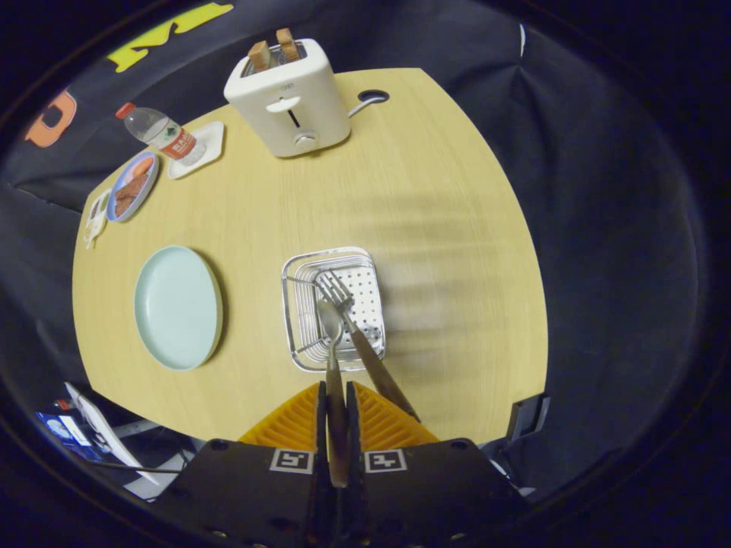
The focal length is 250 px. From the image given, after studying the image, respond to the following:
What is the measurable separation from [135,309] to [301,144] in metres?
0.407

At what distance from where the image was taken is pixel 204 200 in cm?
32.7

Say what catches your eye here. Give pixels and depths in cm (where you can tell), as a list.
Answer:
- spoon (332, 358)
- small dish (132, 186)
- small white tray (211, 141): 34.4 cm
- toaster (288, 99): 19.0 cm
- holder (366, 297): 28.5 cm
- fork (355, 336)

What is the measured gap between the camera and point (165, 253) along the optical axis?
0.289m

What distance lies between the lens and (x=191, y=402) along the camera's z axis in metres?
0.270

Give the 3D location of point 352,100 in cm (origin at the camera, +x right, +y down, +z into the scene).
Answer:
(-1.3, -36.1, 33.4)

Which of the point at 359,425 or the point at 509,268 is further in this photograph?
the point at 509,268

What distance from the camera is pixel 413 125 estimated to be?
1.046 ft

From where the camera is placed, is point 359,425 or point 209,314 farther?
point 209,314

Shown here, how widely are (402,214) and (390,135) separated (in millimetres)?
158

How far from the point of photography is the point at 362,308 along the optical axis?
283mm

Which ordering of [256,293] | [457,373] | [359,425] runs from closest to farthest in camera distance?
[359,425]
[457,373]
[256,293]

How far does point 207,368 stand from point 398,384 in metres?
0.272

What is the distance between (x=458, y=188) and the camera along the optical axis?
0.299 m

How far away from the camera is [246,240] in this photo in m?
0.309

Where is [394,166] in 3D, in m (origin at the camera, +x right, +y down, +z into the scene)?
(0.043, -0.172, 0.311)

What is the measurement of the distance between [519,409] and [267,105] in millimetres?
531

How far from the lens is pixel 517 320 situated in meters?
0.267
